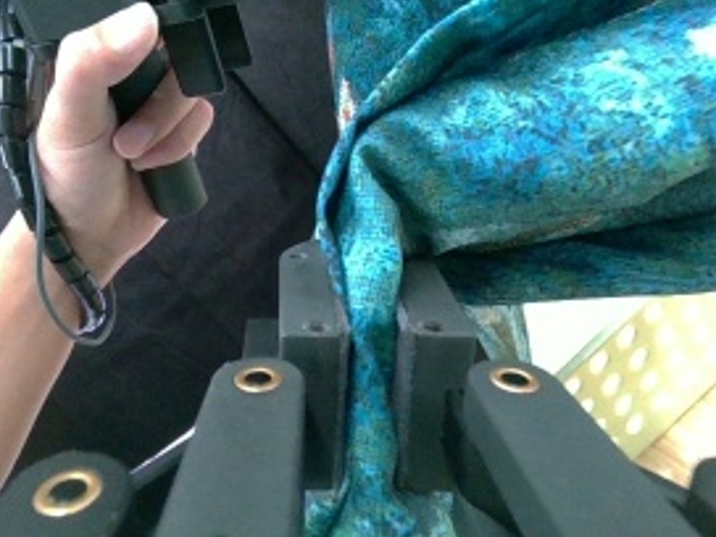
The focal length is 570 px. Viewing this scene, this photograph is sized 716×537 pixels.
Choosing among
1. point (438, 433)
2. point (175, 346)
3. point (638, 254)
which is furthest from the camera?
point (175, 346)

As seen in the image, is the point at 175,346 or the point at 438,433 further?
the point at 175,346

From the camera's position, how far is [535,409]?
0.068 meters

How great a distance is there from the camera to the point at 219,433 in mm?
61

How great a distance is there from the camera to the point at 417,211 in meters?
0.100

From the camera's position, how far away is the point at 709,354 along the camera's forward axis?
10.50 inches

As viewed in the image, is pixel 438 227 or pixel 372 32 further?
pixel 372 32

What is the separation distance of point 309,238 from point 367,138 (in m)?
1.133

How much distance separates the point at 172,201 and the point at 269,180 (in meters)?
0.911

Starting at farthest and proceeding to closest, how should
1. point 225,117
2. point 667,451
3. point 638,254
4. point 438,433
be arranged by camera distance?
point 225,117, point 667,451, point 638,254, point 438,433

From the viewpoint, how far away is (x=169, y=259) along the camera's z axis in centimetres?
110.8

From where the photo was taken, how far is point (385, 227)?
0.092m

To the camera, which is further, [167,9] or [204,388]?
[204,388]

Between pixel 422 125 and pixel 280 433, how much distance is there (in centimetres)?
5.6

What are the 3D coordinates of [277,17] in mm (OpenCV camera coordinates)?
(-149, -466, 1036)

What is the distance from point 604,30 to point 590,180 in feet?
0.088

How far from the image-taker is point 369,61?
177 mm

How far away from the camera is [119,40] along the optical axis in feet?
0.581

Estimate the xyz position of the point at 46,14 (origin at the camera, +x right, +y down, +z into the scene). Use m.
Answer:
(-0.106, -0.087, 0.183)

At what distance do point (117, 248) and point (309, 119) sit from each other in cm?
91.3

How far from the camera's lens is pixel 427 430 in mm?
81

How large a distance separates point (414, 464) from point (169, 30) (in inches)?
6.84

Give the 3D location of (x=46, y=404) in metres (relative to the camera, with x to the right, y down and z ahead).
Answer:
(-0.636, 0.277, 1.113)
